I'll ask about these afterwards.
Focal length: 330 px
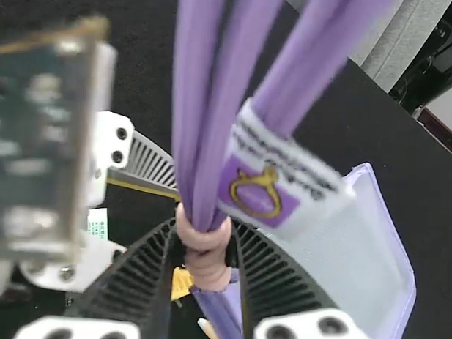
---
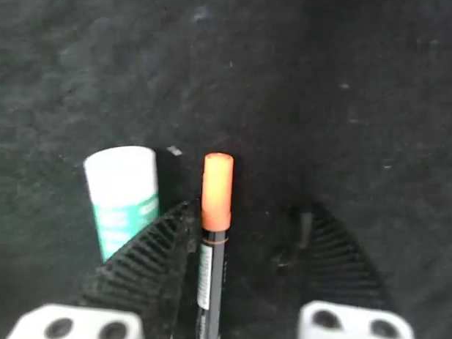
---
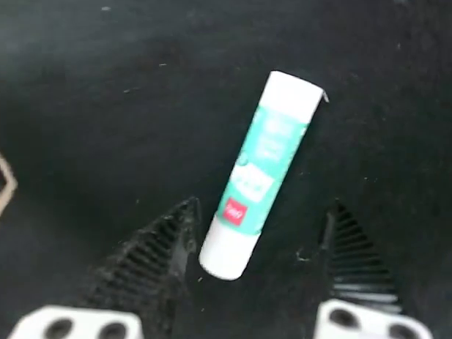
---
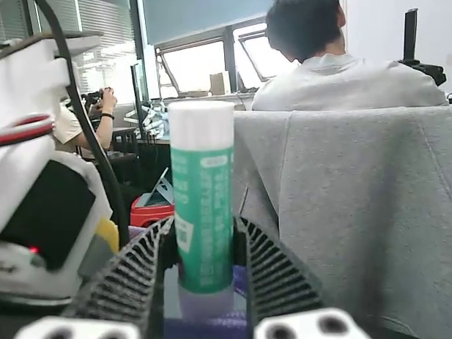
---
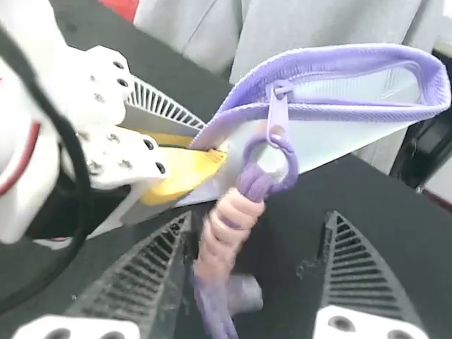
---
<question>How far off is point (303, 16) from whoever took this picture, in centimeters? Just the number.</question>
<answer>52.8</answer>
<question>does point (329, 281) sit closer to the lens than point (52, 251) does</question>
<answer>Yep</answer>
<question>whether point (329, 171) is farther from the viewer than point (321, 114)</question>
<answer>Yep</answer>
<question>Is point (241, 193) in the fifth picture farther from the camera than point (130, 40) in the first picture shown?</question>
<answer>Nope</answer>
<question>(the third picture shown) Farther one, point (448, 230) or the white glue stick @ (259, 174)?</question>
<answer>point (448, 230)</answer>
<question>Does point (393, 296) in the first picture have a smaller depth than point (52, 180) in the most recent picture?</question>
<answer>Nope</answer>
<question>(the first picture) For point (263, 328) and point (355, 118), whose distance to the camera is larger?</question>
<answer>point (355, 118)</answer>
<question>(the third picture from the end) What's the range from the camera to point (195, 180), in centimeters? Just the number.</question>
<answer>14.7</answer>
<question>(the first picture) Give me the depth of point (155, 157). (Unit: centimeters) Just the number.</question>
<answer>16.3</answer>
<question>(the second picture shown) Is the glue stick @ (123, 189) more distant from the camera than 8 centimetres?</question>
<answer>Yep</answer>
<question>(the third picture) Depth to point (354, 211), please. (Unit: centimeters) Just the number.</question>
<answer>15.4</answer>
